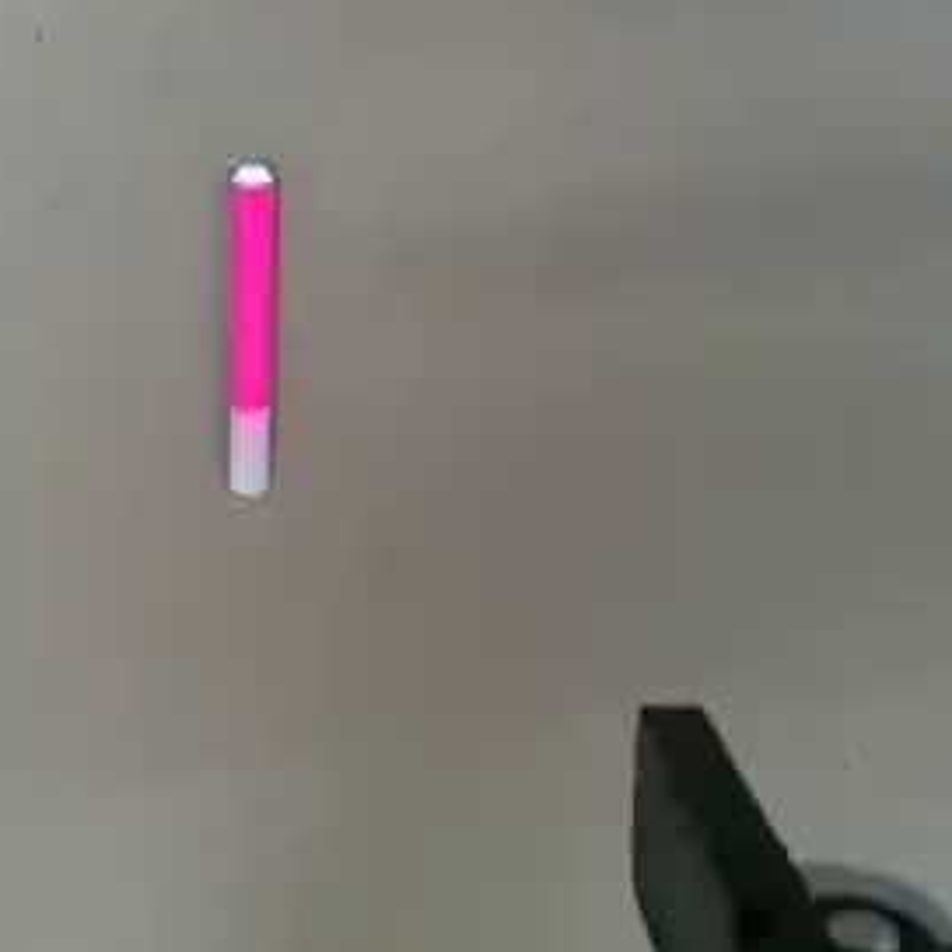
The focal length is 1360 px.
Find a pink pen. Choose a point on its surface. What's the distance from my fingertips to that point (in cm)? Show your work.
Where the fingertips would meet: pixel (246, 726), depth ≈ 15.6 cm
Pink pen: pixel (253, 330), depth ≈ 53.7 cm
Ahead = object depth − fingertip depth = 53.7 − 15.6 = 38.1 cm
Right of the fingertips ≈ -1.7 cm
Down from the fingertips ≈ -3.3 cm
Distance = √(ahead² + right² + down²) = √(38.1² + (-1.7)² + (-3.3)²) = 38.3 cm
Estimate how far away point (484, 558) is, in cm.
57.4
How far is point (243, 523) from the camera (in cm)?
56.6
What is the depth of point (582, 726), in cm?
59.7
